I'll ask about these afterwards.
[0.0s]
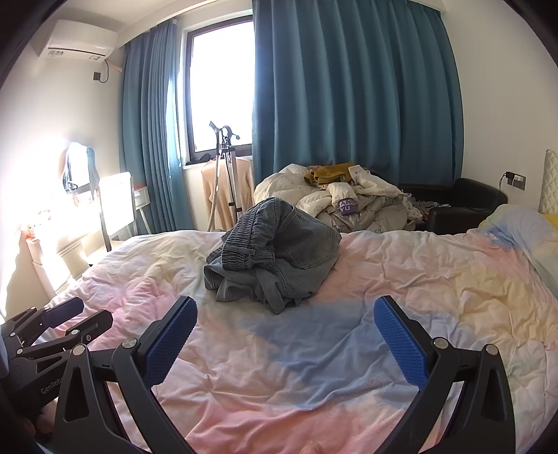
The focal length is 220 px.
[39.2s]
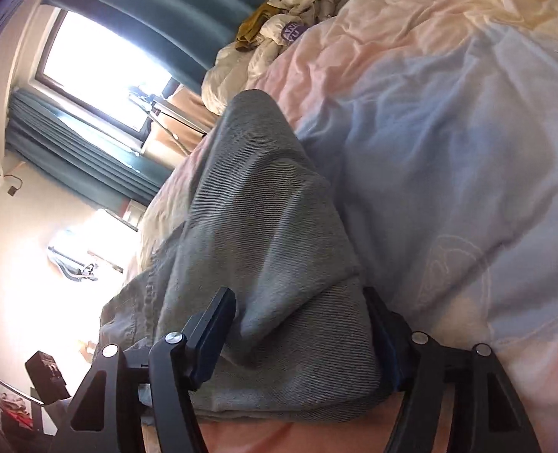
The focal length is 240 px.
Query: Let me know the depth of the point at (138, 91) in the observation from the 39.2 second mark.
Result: 84.8 centimetres
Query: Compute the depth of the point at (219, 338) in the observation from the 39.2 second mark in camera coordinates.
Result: 8.7 centimetres
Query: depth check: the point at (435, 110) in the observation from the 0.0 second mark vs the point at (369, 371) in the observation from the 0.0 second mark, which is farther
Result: The point at (435, 110) in the observation from the 0.0 second mark
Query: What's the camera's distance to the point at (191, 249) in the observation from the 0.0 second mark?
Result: 55.8 centimetres
